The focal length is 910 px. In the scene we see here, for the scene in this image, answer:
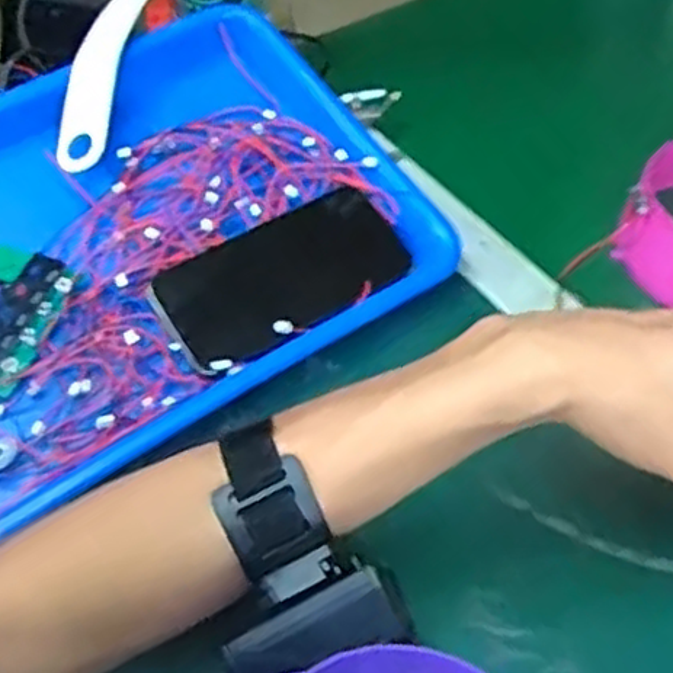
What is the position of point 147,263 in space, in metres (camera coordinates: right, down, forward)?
(-0.108, -0.043, 0.520)

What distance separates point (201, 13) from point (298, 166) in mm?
128

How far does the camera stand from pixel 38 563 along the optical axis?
1.128ft

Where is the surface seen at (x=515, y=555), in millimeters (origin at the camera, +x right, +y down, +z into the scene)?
(82, 99, 428)

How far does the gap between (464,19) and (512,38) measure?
61 mm

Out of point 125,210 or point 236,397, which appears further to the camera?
point 125,210

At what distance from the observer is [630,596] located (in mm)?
415

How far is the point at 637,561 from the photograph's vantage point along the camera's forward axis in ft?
1.390

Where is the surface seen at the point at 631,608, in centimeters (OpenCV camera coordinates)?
(12.9, 11.8, 41.1)

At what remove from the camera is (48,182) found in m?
0.561

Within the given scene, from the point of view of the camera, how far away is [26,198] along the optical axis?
561 millimetres

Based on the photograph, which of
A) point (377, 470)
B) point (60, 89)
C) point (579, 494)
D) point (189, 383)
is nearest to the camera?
point (377, 470)

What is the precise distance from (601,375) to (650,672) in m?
0.136

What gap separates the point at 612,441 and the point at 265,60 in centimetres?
36.6

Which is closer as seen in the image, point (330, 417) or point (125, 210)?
point (330, 417)

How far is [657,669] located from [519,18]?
0.683 m

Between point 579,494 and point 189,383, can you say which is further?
point 189,383

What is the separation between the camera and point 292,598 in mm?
359

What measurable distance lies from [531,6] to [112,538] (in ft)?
2.416

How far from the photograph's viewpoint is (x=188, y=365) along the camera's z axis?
0.493 m

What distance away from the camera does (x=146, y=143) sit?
0.560 metres

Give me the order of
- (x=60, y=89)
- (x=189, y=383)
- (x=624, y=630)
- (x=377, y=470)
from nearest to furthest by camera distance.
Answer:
(x=377, y=470), (x=624, y=630), (x=189, y=383), (x=60, y=89)

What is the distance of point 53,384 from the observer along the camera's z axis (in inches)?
19.01
